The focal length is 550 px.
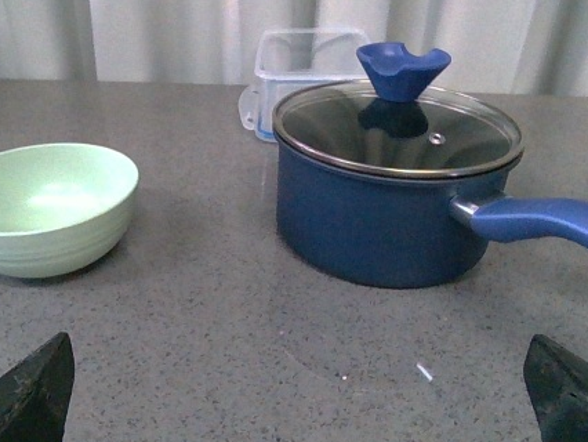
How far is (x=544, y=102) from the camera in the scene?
738 millimetres

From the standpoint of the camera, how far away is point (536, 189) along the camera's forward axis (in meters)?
0.52

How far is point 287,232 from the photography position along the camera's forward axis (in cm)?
40.6

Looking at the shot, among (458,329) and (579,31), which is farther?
(579,31)

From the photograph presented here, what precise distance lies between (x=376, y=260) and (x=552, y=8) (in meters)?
0.54

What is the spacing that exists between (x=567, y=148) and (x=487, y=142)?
0.968ft

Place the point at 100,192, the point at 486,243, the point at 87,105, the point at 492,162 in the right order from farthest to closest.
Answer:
the point at 87,105 > the point at 100,192 > the point at 486,243 > the point at 492,162

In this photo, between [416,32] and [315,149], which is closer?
[315,149]

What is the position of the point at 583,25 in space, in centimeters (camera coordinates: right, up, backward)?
(37.9, 25.7, -75.7)

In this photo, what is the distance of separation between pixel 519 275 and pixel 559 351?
0.32m

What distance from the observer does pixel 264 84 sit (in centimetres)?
56.0

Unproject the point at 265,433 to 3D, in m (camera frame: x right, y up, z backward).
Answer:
(-0.014, -0.105, -0.270)

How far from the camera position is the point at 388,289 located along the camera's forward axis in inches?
14.83

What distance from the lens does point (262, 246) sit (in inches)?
16.28

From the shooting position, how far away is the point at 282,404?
0.29m

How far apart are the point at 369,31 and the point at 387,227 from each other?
450 millimetres

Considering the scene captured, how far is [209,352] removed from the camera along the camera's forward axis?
1.031ft

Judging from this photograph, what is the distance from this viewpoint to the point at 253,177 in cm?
51.3

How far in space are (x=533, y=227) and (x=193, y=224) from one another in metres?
0.25

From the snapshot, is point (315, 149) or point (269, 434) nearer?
point (269, 434)

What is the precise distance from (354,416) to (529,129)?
19.21 inches

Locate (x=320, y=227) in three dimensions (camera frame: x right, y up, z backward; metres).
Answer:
(0.017, -0.004, -0.371)

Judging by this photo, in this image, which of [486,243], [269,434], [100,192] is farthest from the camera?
[100,192]
